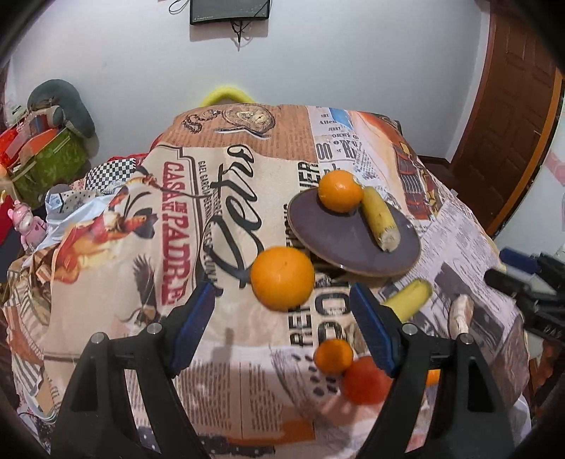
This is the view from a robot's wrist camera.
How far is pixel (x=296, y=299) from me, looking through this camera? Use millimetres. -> Close to 197 mm.
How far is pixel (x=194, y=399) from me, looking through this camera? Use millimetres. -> Pixel (x=194, y=399) sits about 132 mm away.
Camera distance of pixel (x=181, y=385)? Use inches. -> It's about 5.5 in away.
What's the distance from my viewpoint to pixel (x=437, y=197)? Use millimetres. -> Estimated at 370 mm.
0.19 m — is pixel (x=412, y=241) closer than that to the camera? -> no
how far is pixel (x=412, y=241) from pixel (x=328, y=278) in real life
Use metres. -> My estimate is 0.140 m.
